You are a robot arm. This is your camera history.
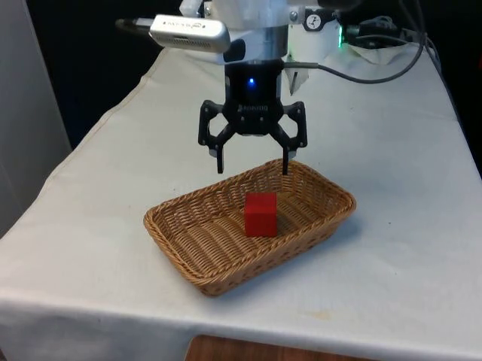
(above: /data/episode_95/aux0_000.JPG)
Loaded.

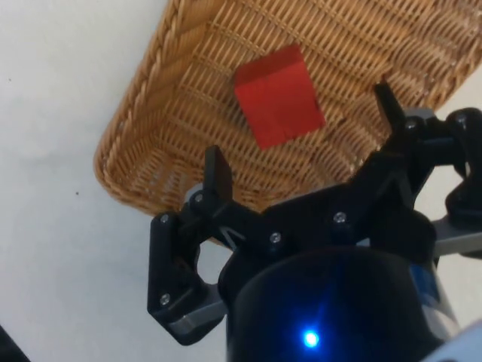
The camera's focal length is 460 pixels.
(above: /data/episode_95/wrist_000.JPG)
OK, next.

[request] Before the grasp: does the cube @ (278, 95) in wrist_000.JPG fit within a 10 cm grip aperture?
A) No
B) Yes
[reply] B) Yes
